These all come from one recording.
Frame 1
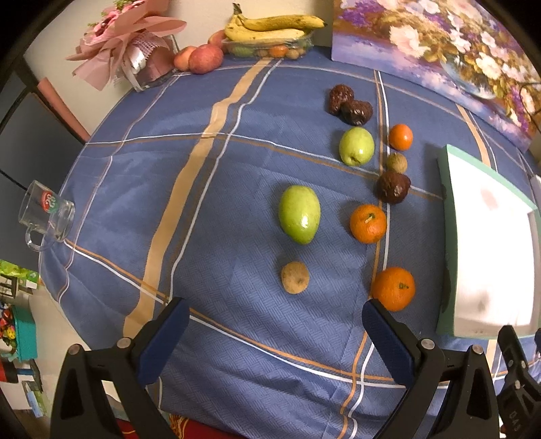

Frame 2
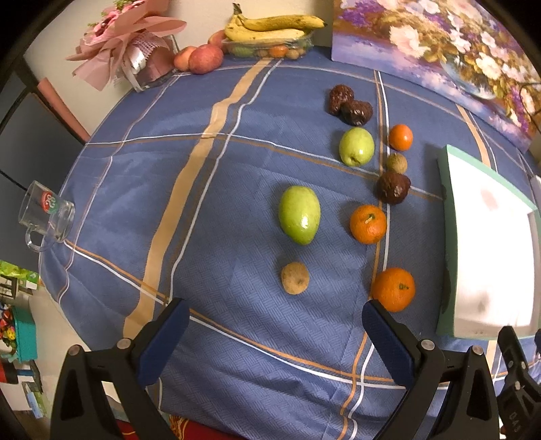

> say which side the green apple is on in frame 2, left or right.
right
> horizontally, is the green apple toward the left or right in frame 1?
right
